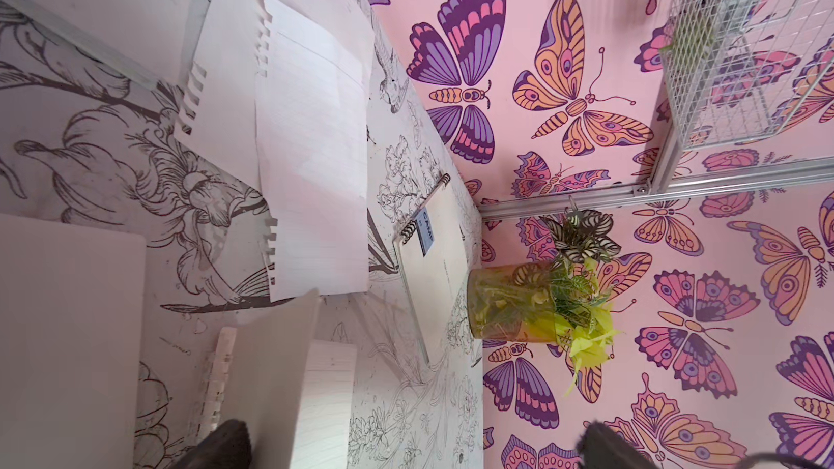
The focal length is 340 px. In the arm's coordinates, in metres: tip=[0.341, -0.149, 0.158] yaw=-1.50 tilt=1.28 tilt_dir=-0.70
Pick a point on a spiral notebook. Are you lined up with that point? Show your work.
Spiral notebook: at (431, 252)
Going straight down, the gripper lands at: (117, 413)
Offset right in the image ≈ 0.365 m
Offset up in the image ≈ 0.164 m
Image right, in the arm's axes = (cos(yaw), sin(yaw)) = (cos(-1.50), sin(-1.50)) = (0.071, -0.997)
Image up, in the arm's axes = (-sin(yaw), cos(yaw)) = (0.997, 0.071)
Move = offset right × image right + offset up × image up = 0.365 × (0.071, -0.997) + 0.164 × (0.997, 0.071) = (0.189, -0.352) m
Target = tip + move = (0.341, -0.149) + (0.189, -0.352) = (0.530, -0.501) m
Length of the move = √(0.189² + (-0.352)²) = 0.400 m
Lined up (within 0.02 m)? 0.400 ≥ 0.02, so no
